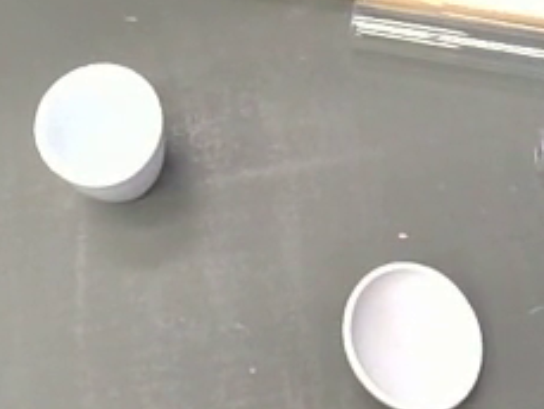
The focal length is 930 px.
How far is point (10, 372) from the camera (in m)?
0.34
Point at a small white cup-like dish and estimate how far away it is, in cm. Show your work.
Pixel: (100, 139)
Edge pixels: (99, 65), (99, 198)
Span in pixels = 198 - 65 = 133 px
Real span ≈ 4.8 cm
Depth = focal length · real span / span in pixels = 930 · 4.8 / 133 = 33.6 cm
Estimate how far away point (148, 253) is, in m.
0.35
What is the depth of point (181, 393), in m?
0.33
